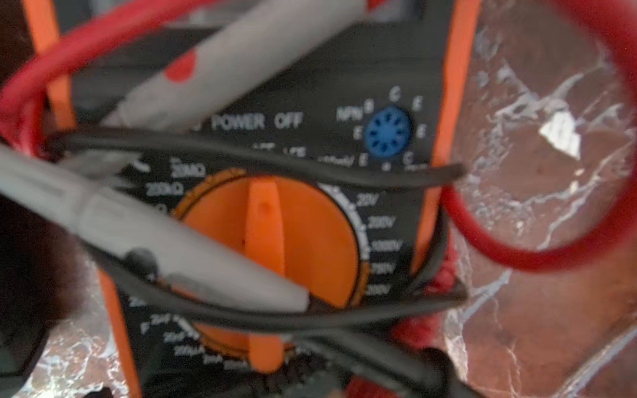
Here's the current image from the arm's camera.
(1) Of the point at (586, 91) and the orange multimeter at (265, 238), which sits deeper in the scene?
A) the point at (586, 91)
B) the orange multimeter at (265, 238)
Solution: A
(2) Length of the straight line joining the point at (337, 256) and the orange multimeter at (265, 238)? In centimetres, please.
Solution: 1.9 cm.
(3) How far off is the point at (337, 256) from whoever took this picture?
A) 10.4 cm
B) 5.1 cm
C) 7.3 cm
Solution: C
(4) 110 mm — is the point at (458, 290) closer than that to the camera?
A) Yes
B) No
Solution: A
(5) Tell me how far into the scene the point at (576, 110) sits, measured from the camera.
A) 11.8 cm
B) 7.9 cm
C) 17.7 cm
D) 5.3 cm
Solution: A
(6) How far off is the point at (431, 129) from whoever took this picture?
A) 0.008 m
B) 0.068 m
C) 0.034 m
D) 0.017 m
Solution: B
